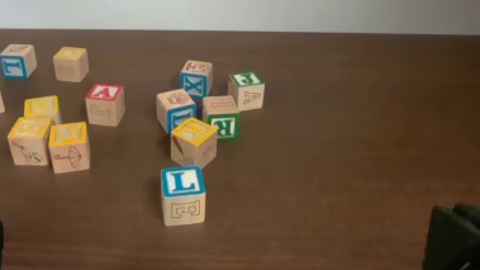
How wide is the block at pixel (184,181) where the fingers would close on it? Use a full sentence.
To fit around the block at pixel (184,181), the fingers should spread 31 mm.
